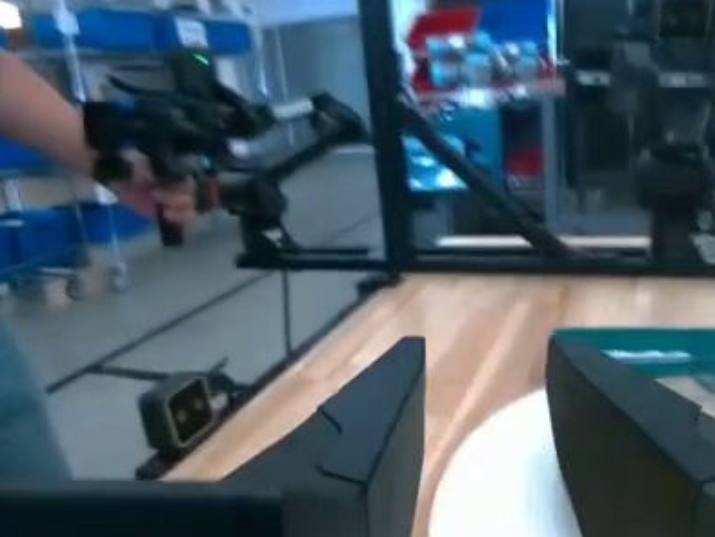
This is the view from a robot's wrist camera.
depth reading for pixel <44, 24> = 3.41 m
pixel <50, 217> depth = 3.64 m
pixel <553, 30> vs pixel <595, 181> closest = Pixel <595, 181>
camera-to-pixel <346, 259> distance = 0.88 m
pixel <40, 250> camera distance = 3.62 m
